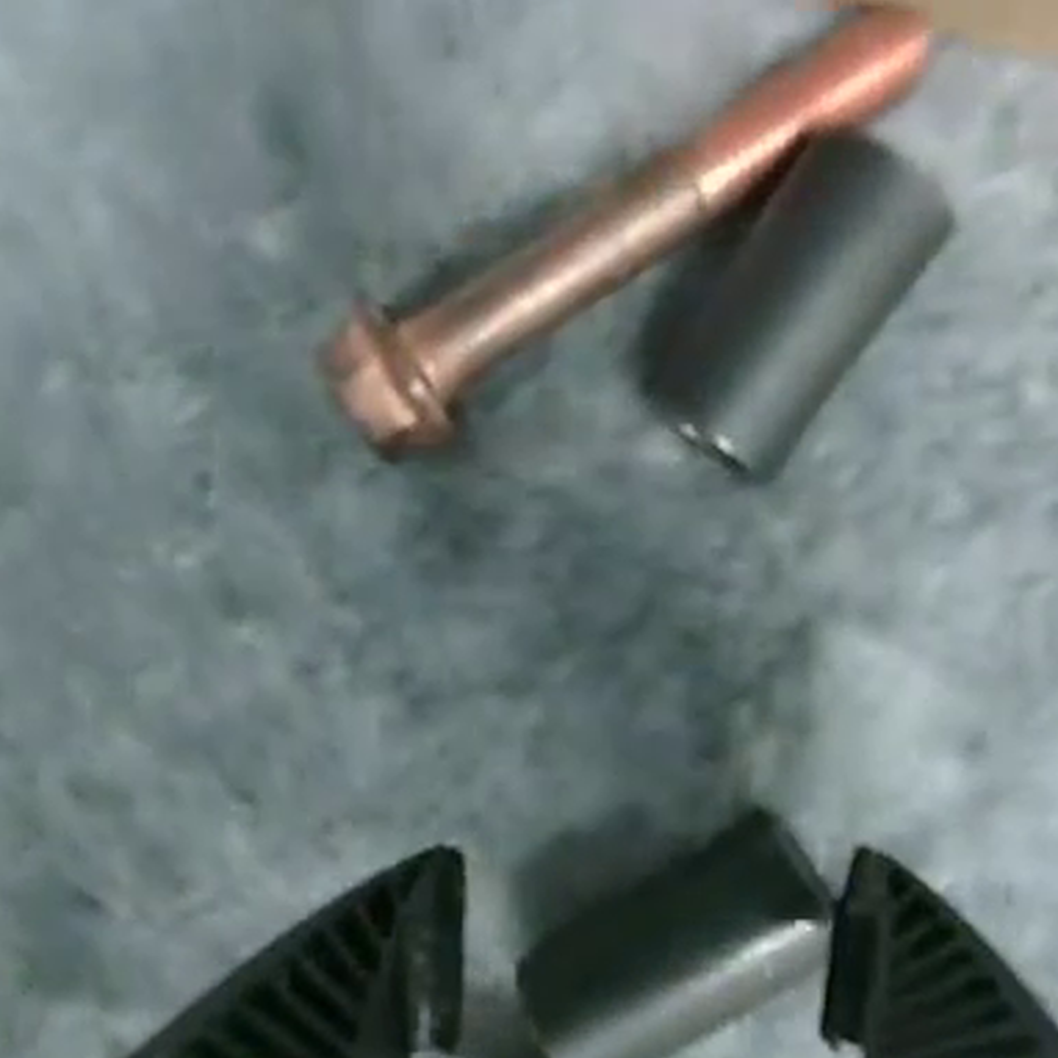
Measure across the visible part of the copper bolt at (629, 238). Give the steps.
Physical span ≈ 7.2 cm
Endpoints: (343, 406), (922, 67)
Apparent span = √((922 − 343)² + (406 − 67)²) = 671 px
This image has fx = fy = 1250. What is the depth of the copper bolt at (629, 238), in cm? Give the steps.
Distance = focal length × physical span / apparent span = 1250 × 7.2 / 671 = 13.4 cm
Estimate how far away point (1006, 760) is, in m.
0.138
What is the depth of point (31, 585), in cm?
15.6
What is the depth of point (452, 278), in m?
0.148
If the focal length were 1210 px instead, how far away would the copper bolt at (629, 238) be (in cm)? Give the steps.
Distance = focal length × physical span / apparent span = 1210 × 7.2 / 671 = 13.0 cm
